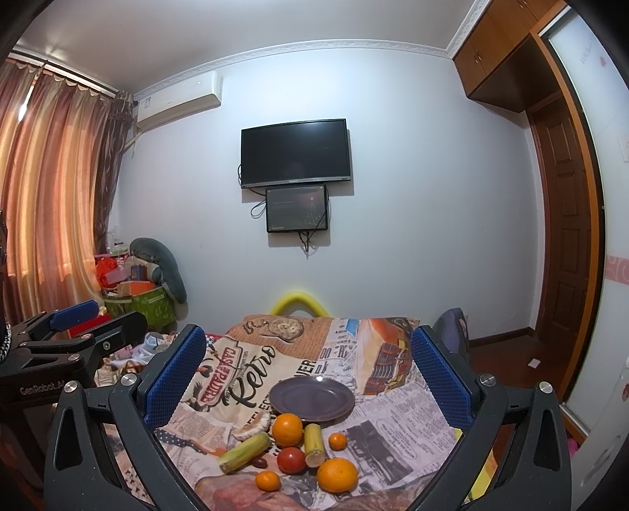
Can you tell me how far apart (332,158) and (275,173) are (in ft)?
1.24

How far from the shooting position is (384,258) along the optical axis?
1.55 m

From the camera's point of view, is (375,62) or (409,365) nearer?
(409,365)

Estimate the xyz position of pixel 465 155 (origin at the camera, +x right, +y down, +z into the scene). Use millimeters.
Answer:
(1162, -776, 1392)

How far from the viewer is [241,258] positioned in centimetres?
164.8

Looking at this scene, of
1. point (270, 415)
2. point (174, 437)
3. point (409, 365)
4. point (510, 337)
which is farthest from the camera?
point (510, 337)

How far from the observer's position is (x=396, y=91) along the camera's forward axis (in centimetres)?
139.0

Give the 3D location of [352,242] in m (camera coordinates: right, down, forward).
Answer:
(0.294, -0.117, 1.558)

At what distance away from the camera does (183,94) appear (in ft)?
4.63

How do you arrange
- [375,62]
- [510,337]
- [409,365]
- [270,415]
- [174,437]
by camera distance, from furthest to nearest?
[510,337], [375,62], [409,365], [270,415], [174,437]

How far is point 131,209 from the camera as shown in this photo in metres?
1.71

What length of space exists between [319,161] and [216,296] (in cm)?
118.7

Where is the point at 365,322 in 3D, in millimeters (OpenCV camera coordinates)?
(208, 226, 844)

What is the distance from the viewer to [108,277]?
4.241 feet

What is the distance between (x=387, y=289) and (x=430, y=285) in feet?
1.04

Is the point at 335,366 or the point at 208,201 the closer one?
the point at 335,366

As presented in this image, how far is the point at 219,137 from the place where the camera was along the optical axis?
5.161 ft

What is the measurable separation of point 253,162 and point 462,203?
4.844 ft

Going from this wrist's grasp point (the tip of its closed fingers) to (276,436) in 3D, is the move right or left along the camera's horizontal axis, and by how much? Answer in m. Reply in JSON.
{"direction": "left", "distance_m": 0.055}

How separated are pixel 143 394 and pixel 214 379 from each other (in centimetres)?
58.7

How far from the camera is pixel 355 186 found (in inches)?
59.60

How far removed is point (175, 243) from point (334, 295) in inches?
49.38

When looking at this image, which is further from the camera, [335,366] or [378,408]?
[335,366]

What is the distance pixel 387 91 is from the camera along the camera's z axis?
1399 mm

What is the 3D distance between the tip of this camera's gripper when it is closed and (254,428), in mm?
392

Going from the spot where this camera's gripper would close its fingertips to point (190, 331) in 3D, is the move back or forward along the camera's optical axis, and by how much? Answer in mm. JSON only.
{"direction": "back", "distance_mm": 32}

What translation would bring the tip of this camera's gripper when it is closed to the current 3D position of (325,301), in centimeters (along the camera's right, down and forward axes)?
(12.2, 23.8, 149.2)
